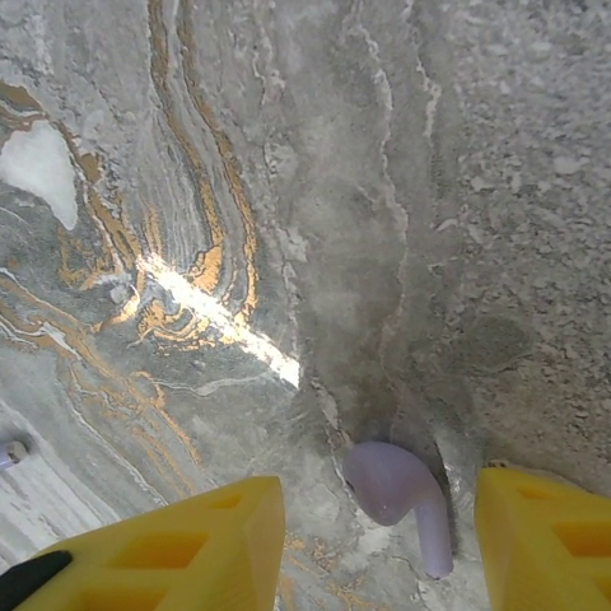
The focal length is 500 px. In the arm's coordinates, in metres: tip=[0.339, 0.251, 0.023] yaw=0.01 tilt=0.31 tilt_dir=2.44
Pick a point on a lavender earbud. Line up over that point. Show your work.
Lavender earbud: pixel (390, 480)
Spot straight below the gripper: (379, 494)
Error right in the image ~ 0.002 m
Error up in the image ~ 0.003 m
Image right, in the arm's axes = (cos(yaw), sin(yaw)) = (cos(0.01), sin(0.01)) = (1.000, 0.010)
Image up, in the arm's axes = (-sin(yaw), cos(yaw)) = (-0.010, 1.000)
Move = error right * image right + error up * image up = 0.002 * (1.000, 0.010) + 0.003 * (-0.010, 1.000) = (0.002, 0.003) m
Goal = tip + move = (0.339, 0.251) + (0.002, 0.003) = (0.341, 0.254) m
Length of the move = sqrt(0.002**2 + 0.003**2) = 0.004 m
Lined up before moving (within 0.02 m)? 0.004 < 0.02, so yes
